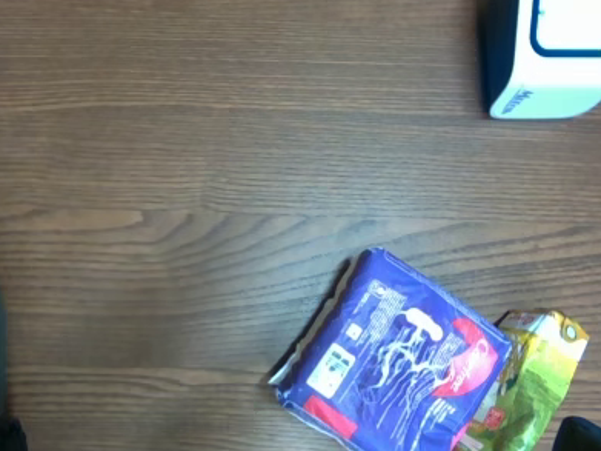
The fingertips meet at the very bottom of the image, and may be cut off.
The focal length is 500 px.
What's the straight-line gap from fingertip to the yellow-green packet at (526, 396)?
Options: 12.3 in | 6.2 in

12.3 in

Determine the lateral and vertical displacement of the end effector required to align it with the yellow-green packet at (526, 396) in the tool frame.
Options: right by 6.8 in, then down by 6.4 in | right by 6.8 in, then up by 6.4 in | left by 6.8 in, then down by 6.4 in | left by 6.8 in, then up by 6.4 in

right by 6.8 in, then down by 6.4 in

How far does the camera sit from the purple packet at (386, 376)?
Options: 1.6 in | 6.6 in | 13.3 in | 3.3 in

13.3 in

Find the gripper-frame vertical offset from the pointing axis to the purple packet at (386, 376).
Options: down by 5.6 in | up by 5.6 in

down by 5.6 in

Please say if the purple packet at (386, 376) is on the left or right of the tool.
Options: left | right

right

